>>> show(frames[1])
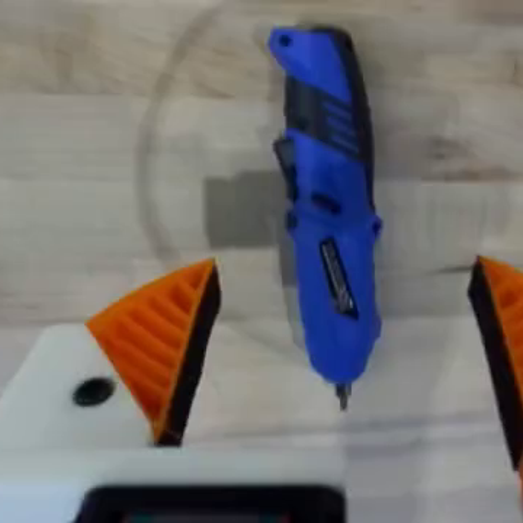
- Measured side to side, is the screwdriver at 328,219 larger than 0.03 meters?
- Yes.
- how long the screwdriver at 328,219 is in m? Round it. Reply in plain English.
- End to end, the screwdriver at 328,219 spans about 0.21 meters.
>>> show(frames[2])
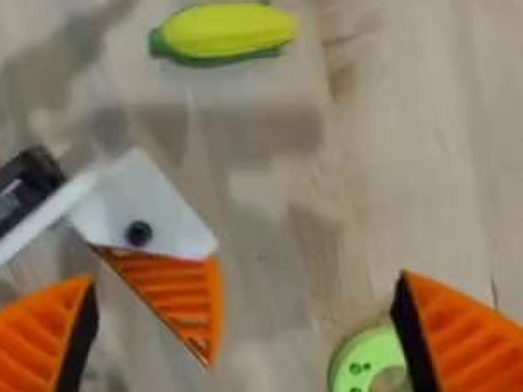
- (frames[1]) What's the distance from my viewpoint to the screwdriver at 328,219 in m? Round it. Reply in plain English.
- The picture puts the screwdriver at 328,219 at a depth of 0.29 meters.
